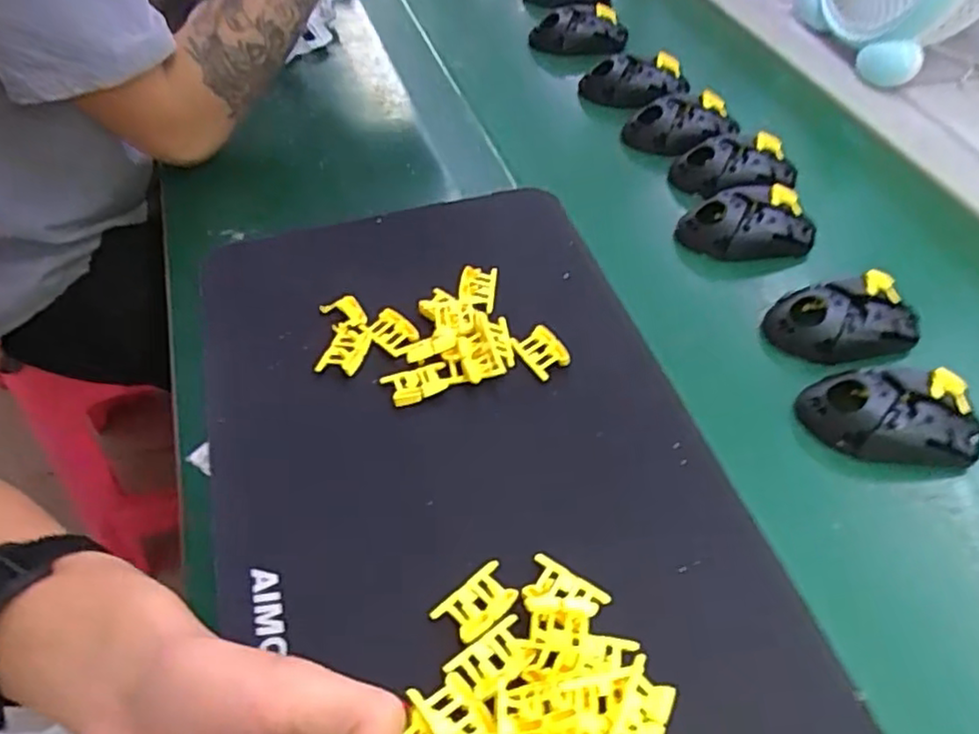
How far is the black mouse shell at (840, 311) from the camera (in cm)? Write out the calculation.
Opposite edges: (767, 343), (910, 306)
Real size ≈ 11.2 cm
Apparent size = sqrt((910 - 767)^2 + (343 - 306)^2) = 148 px
Focal length ≈ 680 px
Depth = focal length * real size / apparent size = 680 * 11.2 / 148 = 51.5 cm
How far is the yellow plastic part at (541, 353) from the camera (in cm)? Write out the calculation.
Opposite edges: (514, 338), (547, 381)
Real size ≈ 3.8 cm
Apparent size = sqrt((547 - 514)^2 + (381 - 338)^2) = 54 px
Depth = focal length * real size / apparent size = 680 * 3.8 / 54 = 47.9 cm
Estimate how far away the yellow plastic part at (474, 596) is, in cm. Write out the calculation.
Opposite edges: (432, 620), (498, 562)
Real size ≈ 4.7 cm
Apparent size = sqrt((498 - 432)^2 + (620 - 562)^2) = 88 px
Depth = focal length * real size / apparent size = 680 * 4.7 / 88 = 36.3 cm
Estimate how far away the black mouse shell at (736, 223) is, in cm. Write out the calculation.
Opposite edges: (673, 237), (816, 227)
Real size ≈ 12.4 cm
Apparent size = sqrt((816 - 673)^2 + (237 - 227)^2) = 143 px
Depth = focal length * real size / apparent size = 680 * 12.4 / 143 = 59.0 cm
